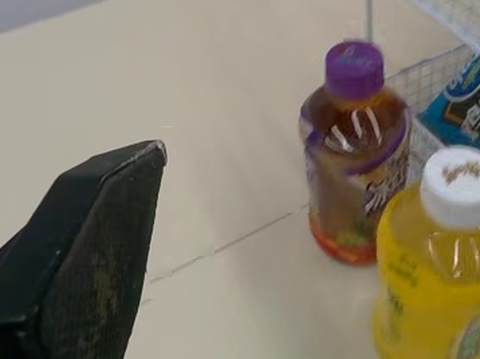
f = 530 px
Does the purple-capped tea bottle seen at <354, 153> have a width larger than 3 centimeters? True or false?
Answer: True.
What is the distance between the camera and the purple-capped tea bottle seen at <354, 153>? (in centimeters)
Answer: 28 centimeters.
